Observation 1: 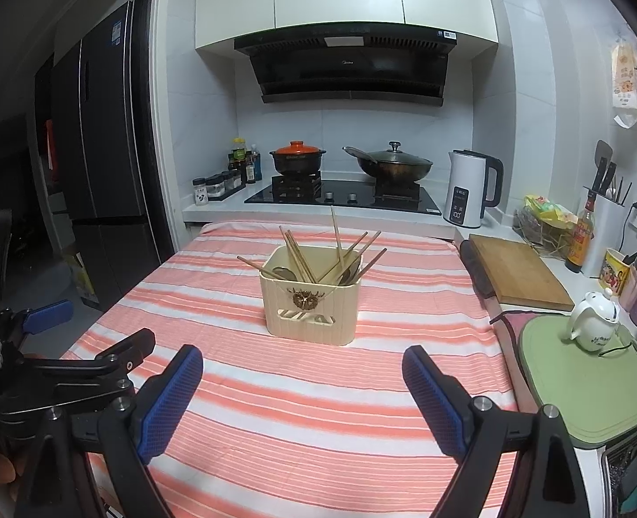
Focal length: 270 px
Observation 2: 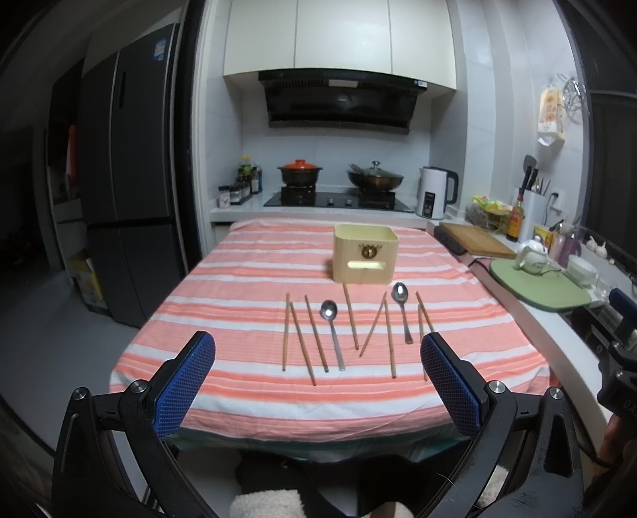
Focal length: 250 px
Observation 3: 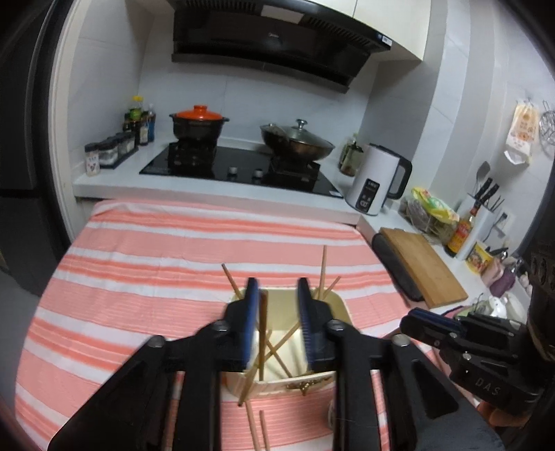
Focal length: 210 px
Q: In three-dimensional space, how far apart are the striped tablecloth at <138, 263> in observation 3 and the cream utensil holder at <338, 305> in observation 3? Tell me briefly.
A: Around 40.2 cm, point to point.
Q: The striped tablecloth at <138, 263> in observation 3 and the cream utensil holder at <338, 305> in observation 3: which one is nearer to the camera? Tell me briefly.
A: The cream utensil holder is nearer.
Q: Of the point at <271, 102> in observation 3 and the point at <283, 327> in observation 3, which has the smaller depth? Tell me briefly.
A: The point at <283, 327> in observation 3 is closer.
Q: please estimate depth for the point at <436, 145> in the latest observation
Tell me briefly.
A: Somewhere near 69.1 cm.
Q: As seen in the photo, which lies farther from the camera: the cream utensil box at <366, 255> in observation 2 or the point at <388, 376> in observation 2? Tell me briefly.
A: It would be the cream utensil box at <366, 255> in observation 2.
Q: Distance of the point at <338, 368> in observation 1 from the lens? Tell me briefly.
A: 40.9 cm.
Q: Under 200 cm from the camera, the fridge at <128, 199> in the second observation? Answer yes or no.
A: yes
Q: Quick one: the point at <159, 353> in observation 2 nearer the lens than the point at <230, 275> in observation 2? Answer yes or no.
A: yes
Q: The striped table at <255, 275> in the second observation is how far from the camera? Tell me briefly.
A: The depth is 66.0 cm.
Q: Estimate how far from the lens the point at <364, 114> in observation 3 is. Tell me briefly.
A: The camera is 105.3 cm from the point at <364, 114> in observation 3.
